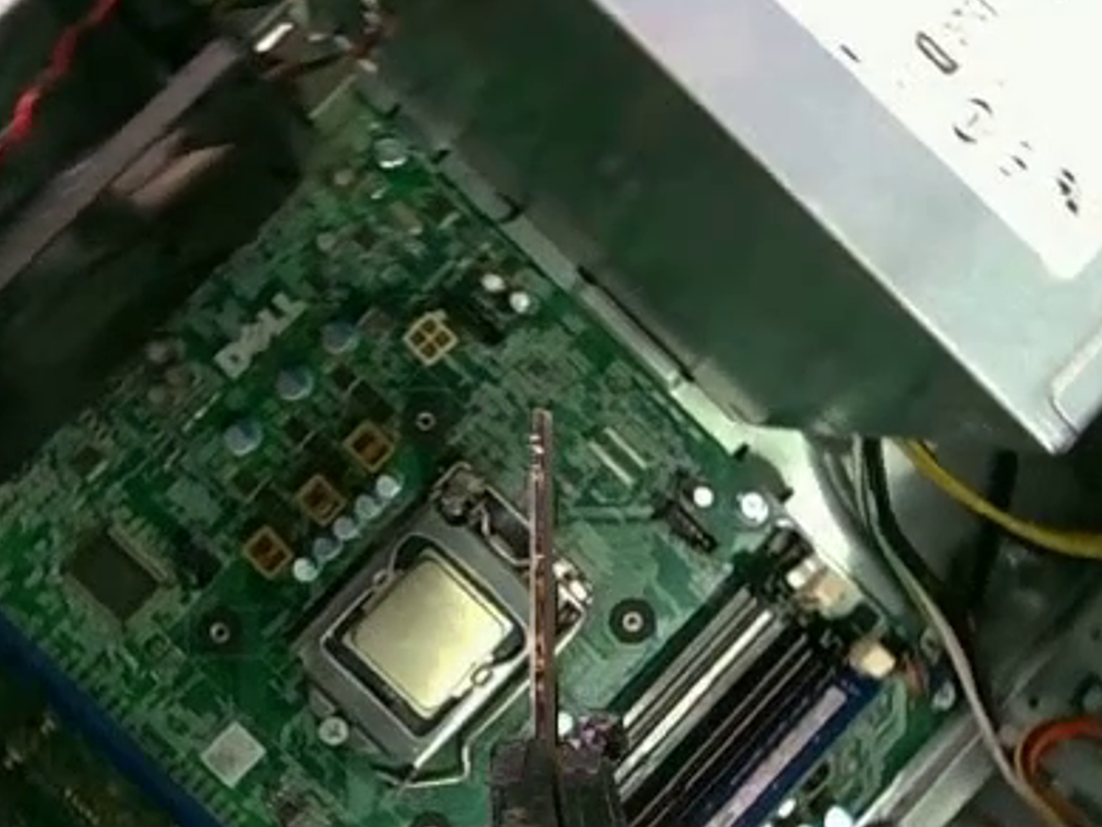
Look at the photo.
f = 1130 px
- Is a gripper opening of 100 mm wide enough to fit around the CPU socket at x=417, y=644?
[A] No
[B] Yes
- B
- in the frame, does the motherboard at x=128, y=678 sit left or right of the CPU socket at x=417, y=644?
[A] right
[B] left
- B
